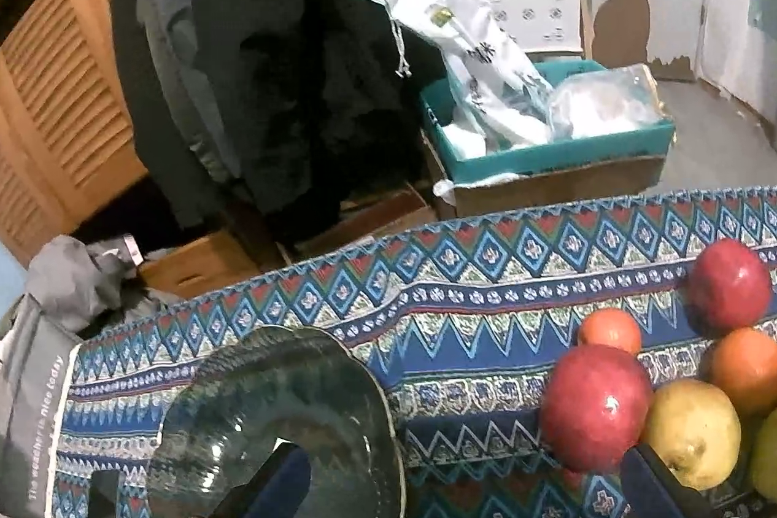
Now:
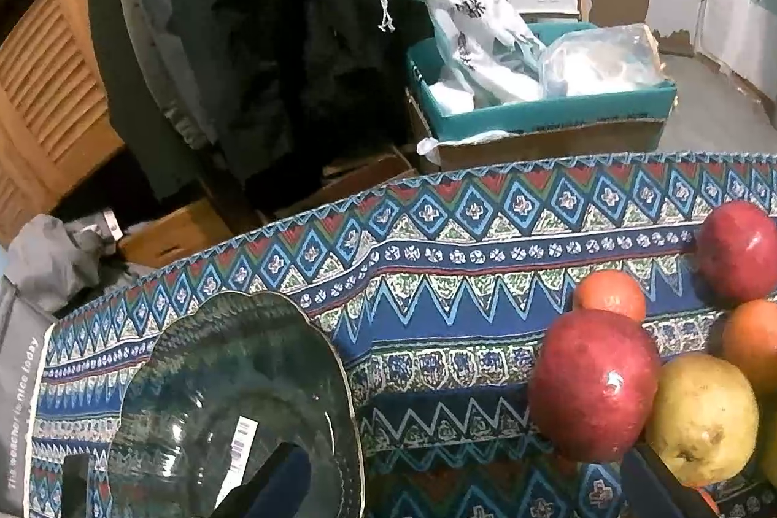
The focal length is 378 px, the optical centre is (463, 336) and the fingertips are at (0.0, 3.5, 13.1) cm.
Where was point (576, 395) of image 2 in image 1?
[579, 417]
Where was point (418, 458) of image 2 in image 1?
[446, 473]
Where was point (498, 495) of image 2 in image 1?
[514, 504]
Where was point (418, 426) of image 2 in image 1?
[445, 446]
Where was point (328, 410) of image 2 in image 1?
[366, 434]
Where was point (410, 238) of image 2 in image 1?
[435, 281]
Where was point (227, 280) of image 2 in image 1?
[262, 313]
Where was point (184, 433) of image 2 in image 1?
[222, 453]
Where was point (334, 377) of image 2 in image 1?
[373, 405]
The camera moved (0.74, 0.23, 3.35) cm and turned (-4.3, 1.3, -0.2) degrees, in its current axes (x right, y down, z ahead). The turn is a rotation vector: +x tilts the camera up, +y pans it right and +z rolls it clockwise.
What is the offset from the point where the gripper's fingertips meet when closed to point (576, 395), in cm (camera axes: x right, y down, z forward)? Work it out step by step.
Match in image 1: (579, 417)
Lens distortion: small
Corrected for the turn = (579, 417) rotated by (4.3, -1.3, 0.2) degrees = (568, 388)
Disparity in x = 568 - 576 = -8 px, too small to triangulate
Estimated depth: about 15.2 cm
Right of the camera: about 4.7 cm
Down from the camera: about 2.5 cm
From the fingertips = (right, down, depth) - fingertips = (4.7, 2.5, 15.2) - (0.0, 3.5, 13.1) = (4.7, -1.0, 2.1) cm
Between the fingers? no
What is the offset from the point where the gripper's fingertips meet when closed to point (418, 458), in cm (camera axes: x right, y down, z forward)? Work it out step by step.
Match in image 1: (446, 473)
Lens distortion: small
Corrected for the turn = (446, 473) rotated by (4.3, -1.3, 0.2) degrees = (437, 442)
Disparity in x = 437 - 418 = 19 px
Pixels from centre = 437 - 463 = -26 px
Depth = (focal length * move right - pixels from centre * move ahead) / disparity = (378 * 0.74 - (-26) * 3.35) / 19 = (279.72 - (-87.1)) / 19 = 366.82 / 19 = 19.3 cm
Right of the camera: about -2.4 cm
Down from the camera: about 6.5 cm
From the fingertips = (right, down, depth) - fingertips = (-2.4, 6.5, 19.3) - (0.0, 3.5, 13.1) = (-2.4, 3.0, 6.2) cm
Between the fingers? no
